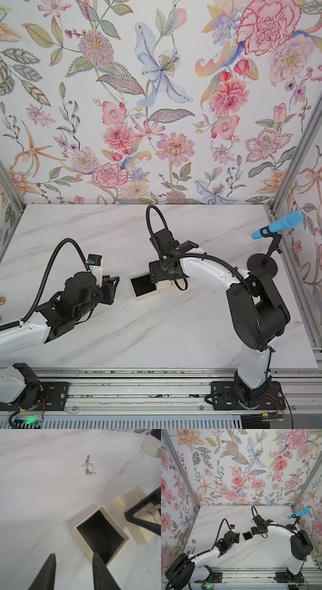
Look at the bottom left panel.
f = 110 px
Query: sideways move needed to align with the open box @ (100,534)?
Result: right by 0.054 meters
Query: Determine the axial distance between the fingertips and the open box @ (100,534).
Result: 0.105 meters
